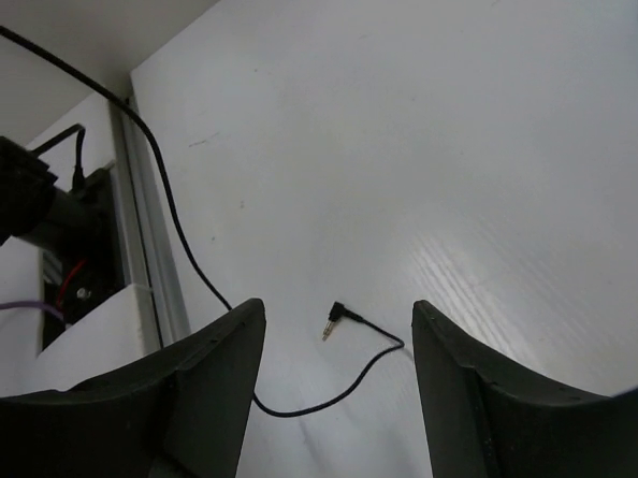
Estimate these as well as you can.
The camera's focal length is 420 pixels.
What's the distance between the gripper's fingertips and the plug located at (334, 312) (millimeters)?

around 148 mm

